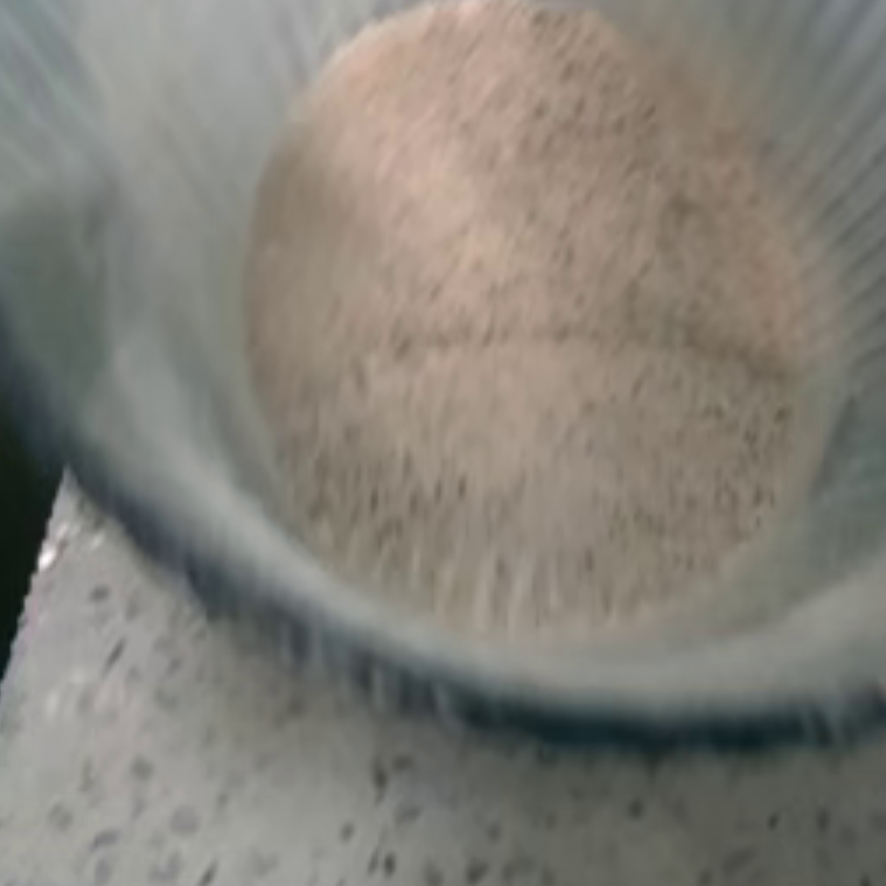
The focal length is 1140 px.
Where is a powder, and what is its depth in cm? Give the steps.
Position in the image: (527, 320)
Opposite edges: (246, 313), (807, 313)
Apparent span = 807 - 246 = 561 px
Physical span: about 8.2 cm
Distance = focal length * physical span / apparent span = 1140 * 8.2 / 561 = 16.7 cm
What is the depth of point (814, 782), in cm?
15.1
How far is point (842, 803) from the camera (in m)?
0.150
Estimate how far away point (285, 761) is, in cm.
15.3
